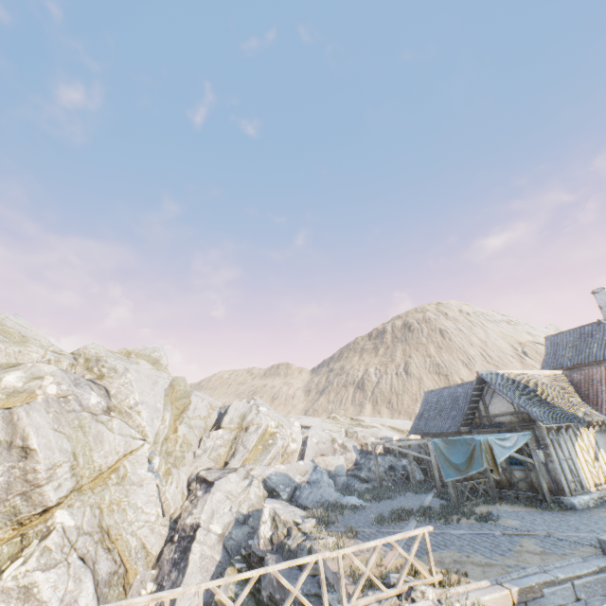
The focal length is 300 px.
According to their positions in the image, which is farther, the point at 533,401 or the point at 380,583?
the point at 533,401

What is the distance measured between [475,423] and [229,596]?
1538cm

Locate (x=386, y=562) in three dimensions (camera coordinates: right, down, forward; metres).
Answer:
(2.58, 8.01, 9.34)

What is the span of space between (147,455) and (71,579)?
6.24m

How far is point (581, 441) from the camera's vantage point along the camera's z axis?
50.2 feet

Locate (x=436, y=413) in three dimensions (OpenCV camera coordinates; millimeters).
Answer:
(9666, 8015, 22016)

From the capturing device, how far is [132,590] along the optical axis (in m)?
14.5

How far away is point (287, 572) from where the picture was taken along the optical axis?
1167 cm

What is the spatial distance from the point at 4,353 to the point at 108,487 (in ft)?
32.7

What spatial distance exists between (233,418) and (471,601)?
2090cm

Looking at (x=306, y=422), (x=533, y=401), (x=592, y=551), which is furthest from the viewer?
(x=306, y=422)

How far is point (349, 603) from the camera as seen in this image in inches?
259

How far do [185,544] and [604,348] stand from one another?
29.1 m

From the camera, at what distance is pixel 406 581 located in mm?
7586

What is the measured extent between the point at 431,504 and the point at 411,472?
6115 millimetres

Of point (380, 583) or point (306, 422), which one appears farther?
point (306, 422)

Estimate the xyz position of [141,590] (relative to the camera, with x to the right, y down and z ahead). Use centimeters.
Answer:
(-771, 1372, 1447)

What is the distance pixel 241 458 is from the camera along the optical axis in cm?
2081

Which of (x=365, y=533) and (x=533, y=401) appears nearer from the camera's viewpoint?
(x=365, y=533)

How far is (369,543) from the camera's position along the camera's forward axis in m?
7.21

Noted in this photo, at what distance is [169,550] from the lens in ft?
52.1

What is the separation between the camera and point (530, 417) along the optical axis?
50.6ft

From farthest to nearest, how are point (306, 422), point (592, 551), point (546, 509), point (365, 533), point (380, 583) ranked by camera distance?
point (306, 422) > point (546, 509) > point (365, 533) > point (592, 551) > point (380, 583)
